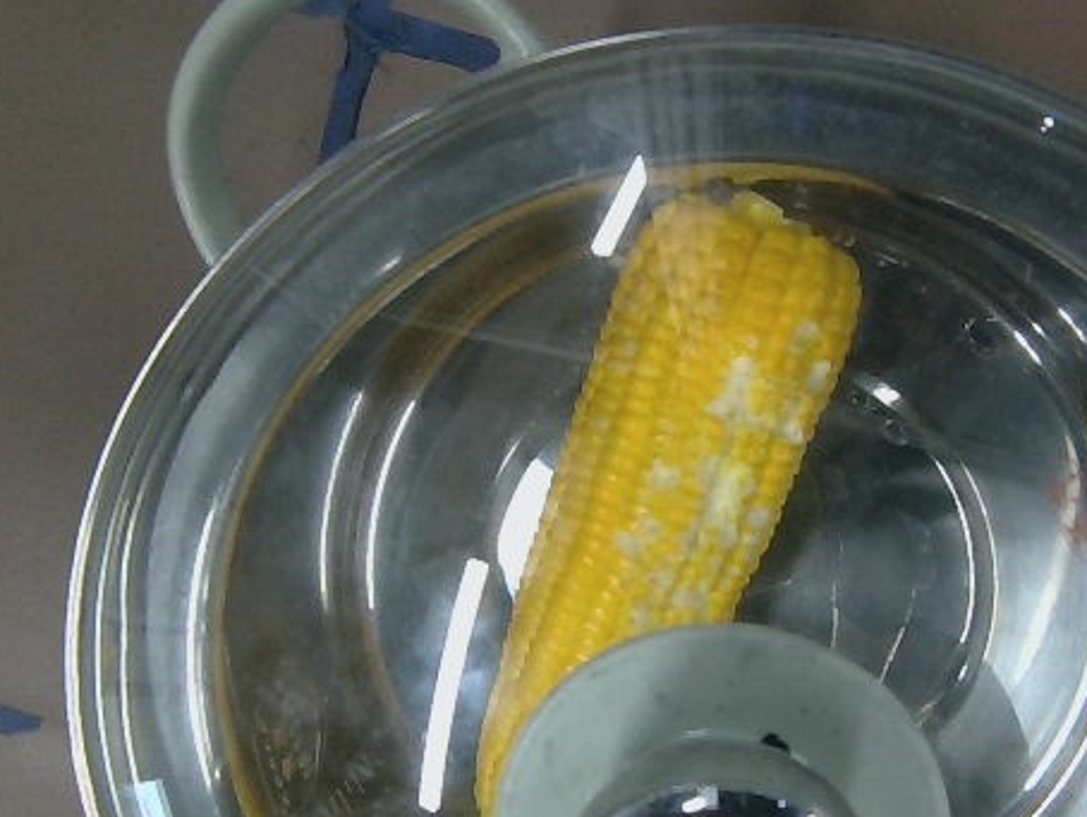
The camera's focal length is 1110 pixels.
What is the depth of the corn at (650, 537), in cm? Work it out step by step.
True size ≈ 4.6 cm
Endpoints: (550, 498), (748, 577)
Apparent size = √((748 − 550)² + (577 − 498)²) = 213 px
Depth = focal length × true size / apparent size = 1110 × 4.6 / 213 = 24.0 cm
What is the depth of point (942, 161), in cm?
18.3
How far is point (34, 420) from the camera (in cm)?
33.5
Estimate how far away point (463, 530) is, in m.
0.284
